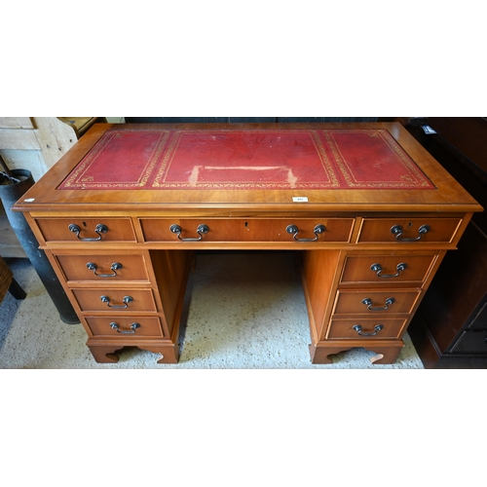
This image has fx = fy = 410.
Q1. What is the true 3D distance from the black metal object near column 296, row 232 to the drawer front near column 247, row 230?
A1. 128 mm

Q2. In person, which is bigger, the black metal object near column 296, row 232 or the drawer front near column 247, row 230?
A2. the drawer front

